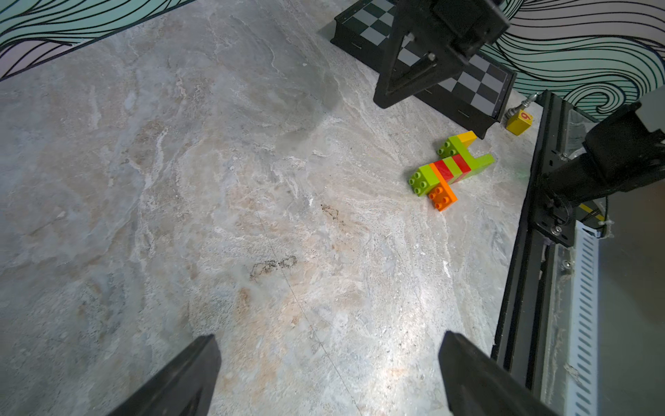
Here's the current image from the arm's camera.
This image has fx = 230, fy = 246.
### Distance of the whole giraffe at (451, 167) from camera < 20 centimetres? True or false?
false

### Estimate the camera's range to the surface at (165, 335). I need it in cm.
23.2 centimetres

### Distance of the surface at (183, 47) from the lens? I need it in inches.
15.6 inches

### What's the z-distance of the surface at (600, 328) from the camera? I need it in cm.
32.1 centimetres

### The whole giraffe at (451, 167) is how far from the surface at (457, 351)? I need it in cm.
32.3 centimetres

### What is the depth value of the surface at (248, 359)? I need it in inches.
9.3 inches

